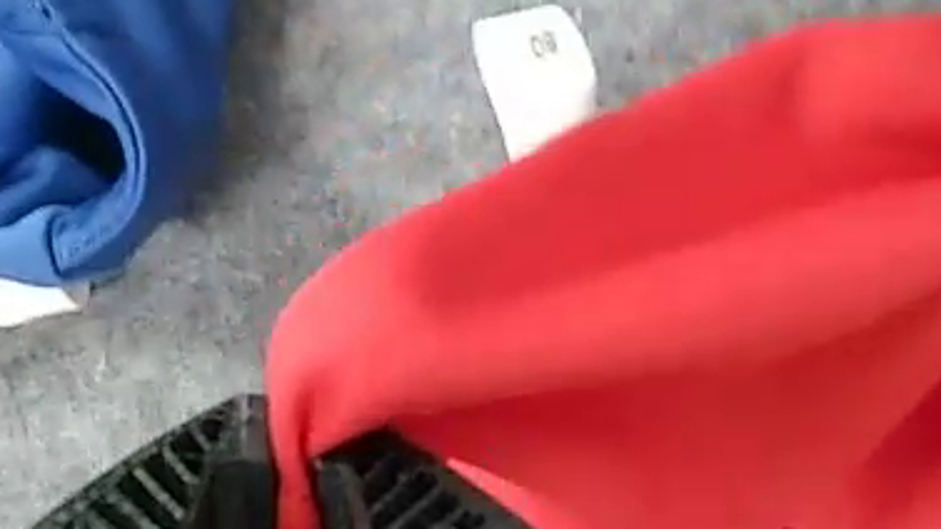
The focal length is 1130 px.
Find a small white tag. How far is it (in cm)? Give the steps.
Position in the image: (530, 53)
Opposite edges: (486, 93), (590, 57)
Size in the image = sqrt((590 - 486)^2 + (93 - 57)^2) = 110 px
Real size ≈ 2.0 cm
Distance = focal length * real size / size in the image = 1130 * 2.0 / 110 = 20.5 cm
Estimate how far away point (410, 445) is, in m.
0.122
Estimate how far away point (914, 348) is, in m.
0.157
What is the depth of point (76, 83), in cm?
17.3
